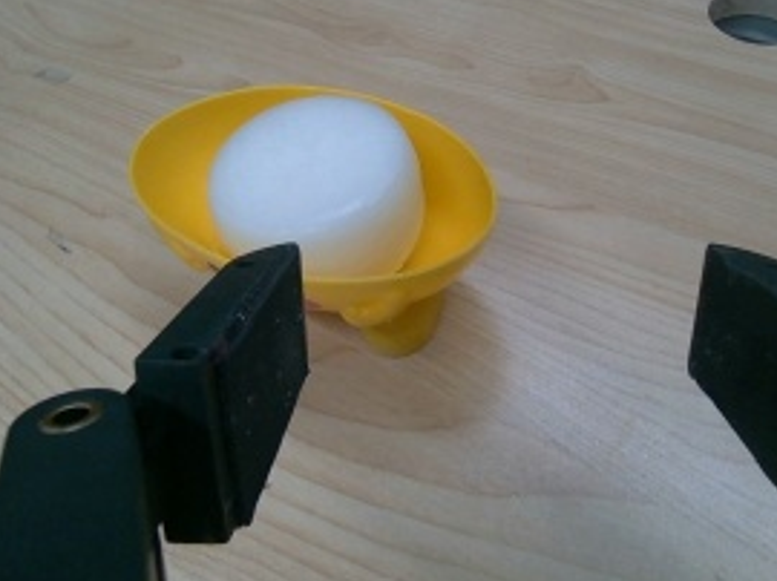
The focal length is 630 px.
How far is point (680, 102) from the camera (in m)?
0.28
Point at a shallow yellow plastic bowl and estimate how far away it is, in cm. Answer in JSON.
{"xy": [387, 303], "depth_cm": 18.0}
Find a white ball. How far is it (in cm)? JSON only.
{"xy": [315, 185], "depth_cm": 18.0}
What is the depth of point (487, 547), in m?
0.18
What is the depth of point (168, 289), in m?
0.24
